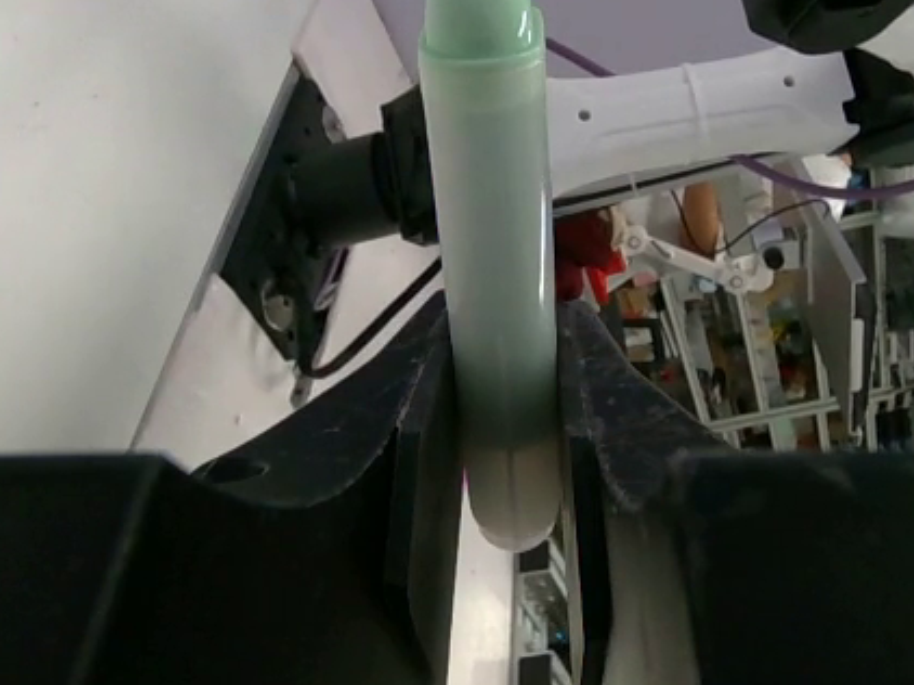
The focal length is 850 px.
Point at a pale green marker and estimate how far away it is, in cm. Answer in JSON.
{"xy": [484, 27], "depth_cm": 9.1}
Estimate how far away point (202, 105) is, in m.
0.440
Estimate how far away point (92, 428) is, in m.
0.312
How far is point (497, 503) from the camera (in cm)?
12.4
